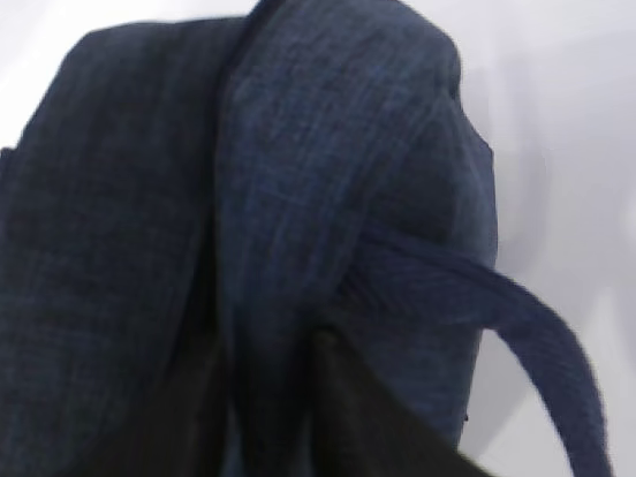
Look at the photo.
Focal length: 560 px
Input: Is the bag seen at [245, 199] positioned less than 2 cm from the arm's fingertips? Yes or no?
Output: No.
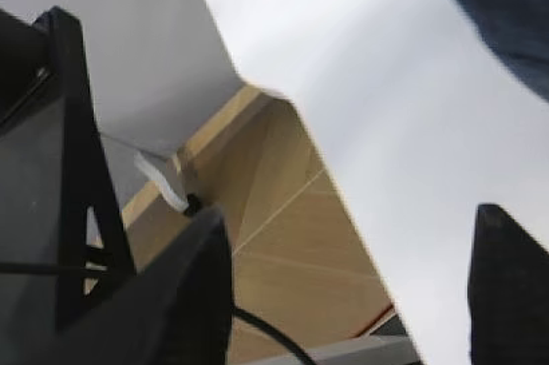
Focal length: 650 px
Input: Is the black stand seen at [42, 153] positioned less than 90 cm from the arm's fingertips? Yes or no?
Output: Yes.
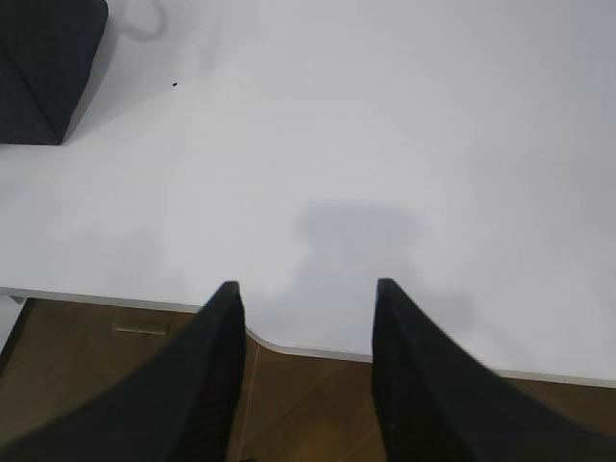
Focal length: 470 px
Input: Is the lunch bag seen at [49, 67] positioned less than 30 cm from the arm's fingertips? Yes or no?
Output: No.
